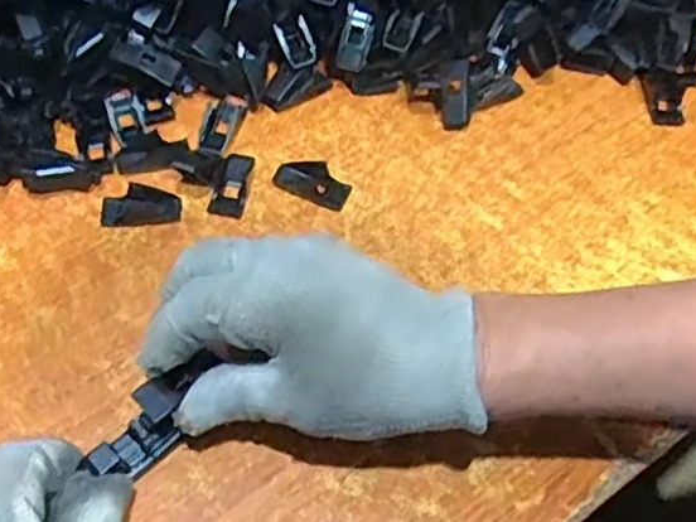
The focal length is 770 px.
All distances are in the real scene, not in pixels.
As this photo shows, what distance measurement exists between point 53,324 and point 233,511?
12.8cm

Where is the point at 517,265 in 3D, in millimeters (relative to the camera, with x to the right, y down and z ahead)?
(87, 2, 399)

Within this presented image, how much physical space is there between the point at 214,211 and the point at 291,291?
14.3 cm

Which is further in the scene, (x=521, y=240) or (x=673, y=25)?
(x=673, y=25)

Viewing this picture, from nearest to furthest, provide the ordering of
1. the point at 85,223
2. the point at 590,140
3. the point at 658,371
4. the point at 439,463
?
1. the point at 658,371
2. the point at 439,463
3. the point at 85,223
4. the point at 590,140

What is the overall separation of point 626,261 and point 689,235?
0.144 ft

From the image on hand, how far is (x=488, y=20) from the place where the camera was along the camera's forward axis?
481 millimetres

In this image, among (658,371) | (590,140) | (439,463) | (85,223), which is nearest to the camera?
(658,371)

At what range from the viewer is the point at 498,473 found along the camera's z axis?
0.337 meters

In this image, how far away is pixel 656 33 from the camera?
486 millimetres

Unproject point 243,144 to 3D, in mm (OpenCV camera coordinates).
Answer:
(-60, -67, 442)

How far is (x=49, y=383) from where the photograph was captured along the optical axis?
0.347 m

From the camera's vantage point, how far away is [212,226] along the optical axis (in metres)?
0.405

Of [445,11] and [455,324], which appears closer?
[455,324]

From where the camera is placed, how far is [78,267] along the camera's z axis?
15.16 inches

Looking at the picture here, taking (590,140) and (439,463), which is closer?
(439,463)

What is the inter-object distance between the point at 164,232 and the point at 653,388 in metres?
0.245

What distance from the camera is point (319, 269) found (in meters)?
0.289

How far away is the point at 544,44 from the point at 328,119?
144mm

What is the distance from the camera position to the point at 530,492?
1.091 ft

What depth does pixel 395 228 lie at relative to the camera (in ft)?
1.349

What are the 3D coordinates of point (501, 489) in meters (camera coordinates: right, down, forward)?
(0.066, 0.098, 0.333)

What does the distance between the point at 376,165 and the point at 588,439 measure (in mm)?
184
